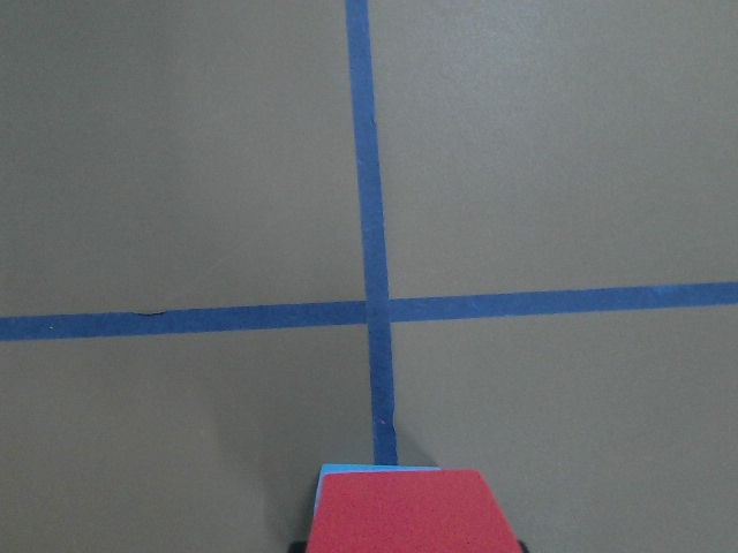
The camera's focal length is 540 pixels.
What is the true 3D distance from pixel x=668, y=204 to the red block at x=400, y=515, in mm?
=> About 183 mm
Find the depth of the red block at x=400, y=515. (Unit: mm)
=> About 150 mm
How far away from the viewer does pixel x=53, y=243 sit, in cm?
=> About 22.9 cm
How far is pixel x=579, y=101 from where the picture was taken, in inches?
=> About 9.5 in
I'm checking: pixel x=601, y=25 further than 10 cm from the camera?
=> Yes
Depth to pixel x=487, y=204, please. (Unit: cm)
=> About 23.6 cm
